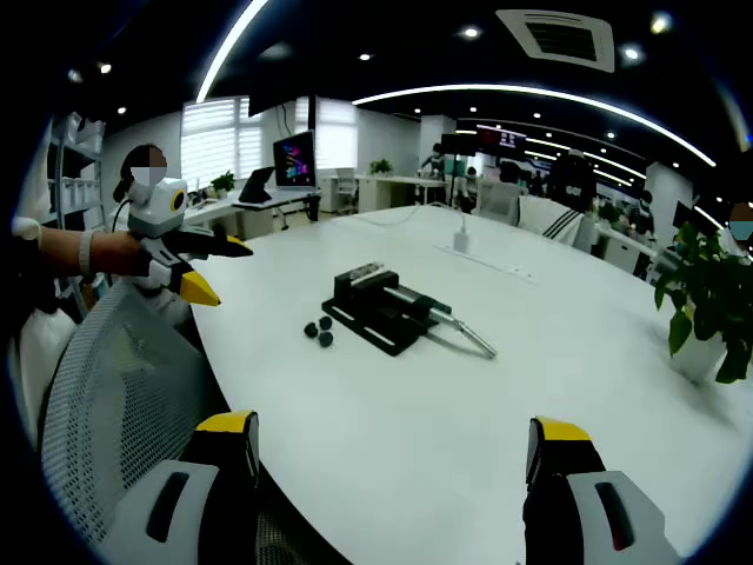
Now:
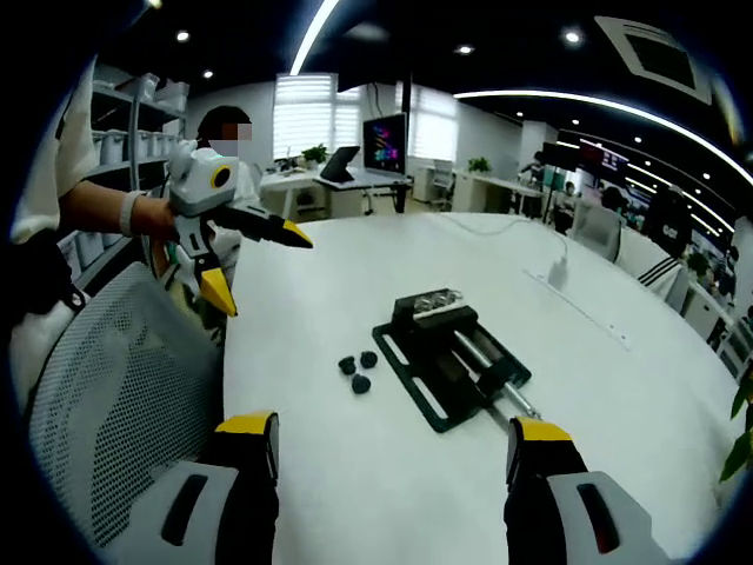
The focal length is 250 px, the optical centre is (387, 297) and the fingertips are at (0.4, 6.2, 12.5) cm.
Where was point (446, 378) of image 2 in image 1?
[386, 317]
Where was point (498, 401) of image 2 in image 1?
[431, 330]
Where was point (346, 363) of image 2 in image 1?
[309, 328]
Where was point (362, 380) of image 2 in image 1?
[326, 335]
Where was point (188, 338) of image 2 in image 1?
[175, 339]
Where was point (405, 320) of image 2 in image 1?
[345, 291]
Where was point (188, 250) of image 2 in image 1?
[163, 261]
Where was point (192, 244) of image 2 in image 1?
[164, 257]
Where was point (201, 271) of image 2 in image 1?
[181, 274]
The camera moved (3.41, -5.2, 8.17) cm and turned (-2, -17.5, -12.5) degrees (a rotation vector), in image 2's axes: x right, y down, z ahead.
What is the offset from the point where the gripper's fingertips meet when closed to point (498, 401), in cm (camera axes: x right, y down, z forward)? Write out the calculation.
In image 1: (431, 330)
Lens distortion: too large to triangulate
Estimated depth ≈ 22.3 cm
Right of the camera ≈ 11.3 cm
Down from the camera ≈ 10.7 cm
From the fingertips = (right, down, depth) - fingertips = (11.3, 10.7, 22.3) - (0.4, 6.2, 12.5) = (10.9, 4.5, 9.8) cm
Would the fingertips close on that exact spot? no
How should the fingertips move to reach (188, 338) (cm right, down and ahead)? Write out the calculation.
In image 1: (175, 339)
Lens distortion: too large to triangulate
Estimated depth ≈ 21.3 cm
Right of the camera ≈ -22.4 cm
Down from the camera ≈ 4.5 cm
From the fingertips = (right, down, depth) - fingertips = (-22.4, 4.5, 21.3) - (0.4, 6.2, 12.5) = (-22.8, -1.7, 8.8) cm
Would the fingertips close on that exact spot? no
